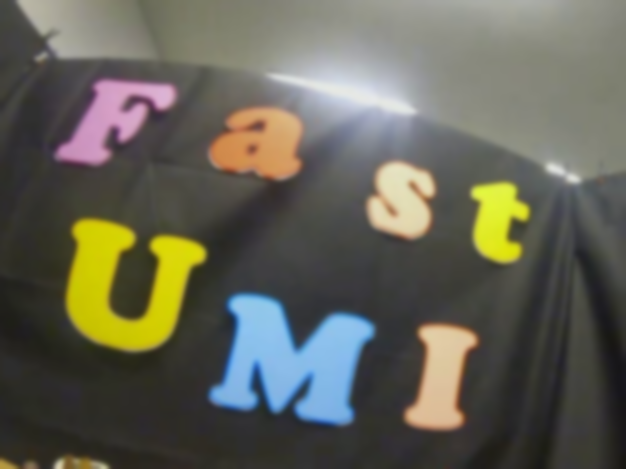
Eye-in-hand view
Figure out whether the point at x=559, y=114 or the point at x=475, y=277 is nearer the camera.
the point at x=475, y=277
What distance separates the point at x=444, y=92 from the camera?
around 2.59 metres
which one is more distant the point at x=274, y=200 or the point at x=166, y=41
the point at x=166, y=41
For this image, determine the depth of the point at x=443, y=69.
around 2.40 metres
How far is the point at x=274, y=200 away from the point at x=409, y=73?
around 2.15 metres
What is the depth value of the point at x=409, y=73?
around 2.52 metres
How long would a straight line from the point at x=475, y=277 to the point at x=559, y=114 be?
around 2.21 metres
